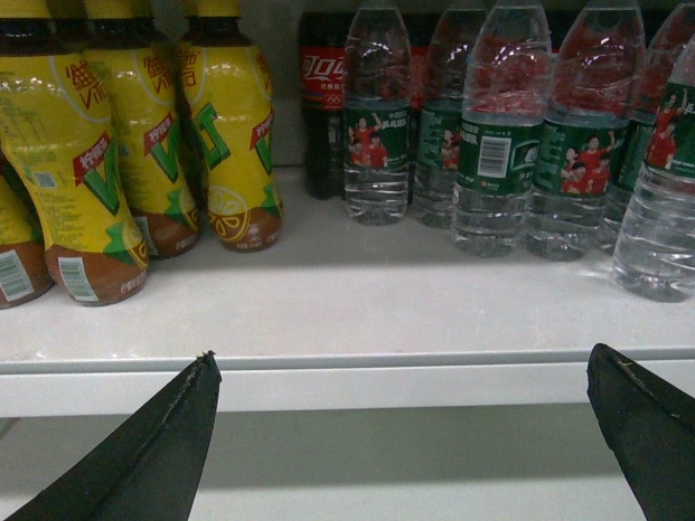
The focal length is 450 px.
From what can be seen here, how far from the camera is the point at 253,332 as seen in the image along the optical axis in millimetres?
311

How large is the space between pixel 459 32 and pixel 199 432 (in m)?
0.378

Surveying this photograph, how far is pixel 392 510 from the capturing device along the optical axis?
44.1 centimetres

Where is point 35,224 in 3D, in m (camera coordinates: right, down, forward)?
(-0.228, -0.026, 0.336)

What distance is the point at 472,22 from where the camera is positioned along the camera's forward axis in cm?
36.6

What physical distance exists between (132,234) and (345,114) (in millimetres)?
210

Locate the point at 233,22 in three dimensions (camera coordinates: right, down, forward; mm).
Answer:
(-83, -174, 336)

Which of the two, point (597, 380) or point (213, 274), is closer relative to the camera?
point (597, 380)

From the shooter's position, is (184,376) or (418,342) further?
(418,342)

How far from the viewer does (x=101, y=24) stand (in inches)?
12.77

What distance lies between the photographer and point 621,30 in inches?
12.14

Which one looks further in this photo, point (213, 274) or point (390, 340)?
point (213, 274)

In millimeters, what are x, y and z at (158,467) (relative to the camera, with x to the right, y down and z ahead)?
(-31, 34, 74)

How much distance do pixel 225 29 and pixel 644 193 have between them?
1.057 feet

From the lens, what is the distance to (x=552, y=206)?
36.8cm

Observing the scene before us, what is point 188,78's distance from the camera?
33.6 centimetres

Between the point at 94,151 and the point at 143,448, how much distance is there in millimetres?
275

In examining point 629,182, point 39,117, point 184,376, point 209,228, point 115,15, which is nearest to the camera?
point 184,376

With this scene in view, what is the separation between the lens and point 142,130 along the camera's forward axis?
1.121ft

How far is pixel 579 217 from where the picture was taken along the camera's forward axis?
36.4 cm

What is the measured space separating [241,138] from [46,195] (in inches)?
5.38

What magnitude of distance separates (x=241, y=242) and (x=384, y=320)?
153mm

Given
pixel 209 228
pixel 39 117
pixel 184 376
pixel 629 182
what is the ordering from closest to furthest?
pixel 184 376, pixel 39 117, pixel 629 182, pixel 209 228
